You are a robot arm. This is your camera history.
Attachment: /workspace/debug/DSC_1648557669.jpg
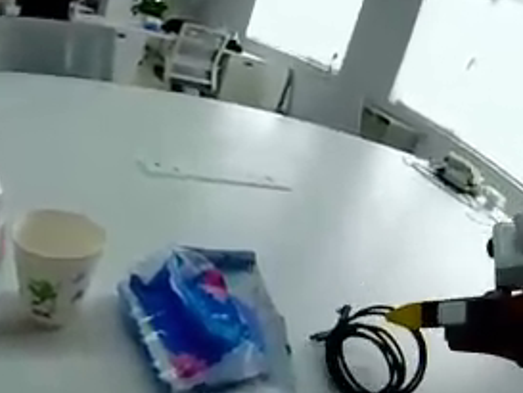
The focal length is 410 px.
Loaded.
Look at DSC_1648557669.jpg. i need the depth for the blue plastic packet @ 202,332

12.2 inches

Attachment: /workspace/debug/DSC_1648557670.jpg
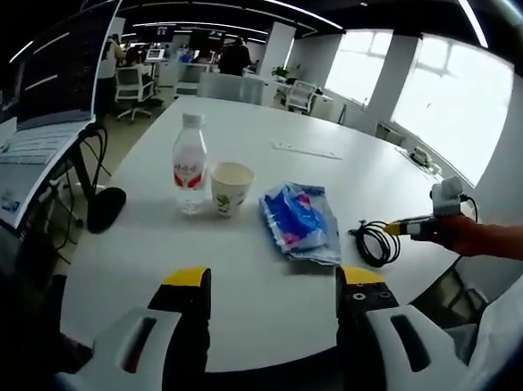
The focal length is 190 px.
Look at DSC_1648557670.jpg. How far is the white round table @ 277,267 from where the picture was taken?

11.1 inches

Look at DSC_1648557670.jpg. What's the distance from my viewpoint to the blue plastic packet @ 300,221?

12.5 inches

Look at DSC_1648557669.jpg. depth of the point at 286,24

166.2 inches

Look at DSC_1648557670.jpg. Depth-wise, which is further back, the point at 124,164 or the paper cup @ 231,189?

the point at 124,164

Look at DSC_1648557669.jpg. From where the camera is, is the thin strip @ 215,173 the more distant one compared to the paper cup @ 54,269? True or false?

true

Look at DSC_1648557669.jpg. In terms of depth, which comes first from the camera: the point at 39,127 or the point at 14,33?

the point at 39,127

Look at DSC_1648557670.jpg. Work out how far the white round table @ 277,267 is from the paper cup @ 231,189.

5.7 inches

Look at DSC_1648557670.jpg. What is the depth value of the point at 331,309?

9.2 inches

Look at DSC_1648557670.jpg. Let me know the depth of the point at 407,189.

26.8 inches

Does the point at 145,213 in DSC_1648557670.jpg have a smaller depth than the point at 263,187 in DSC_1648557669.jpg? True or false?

true

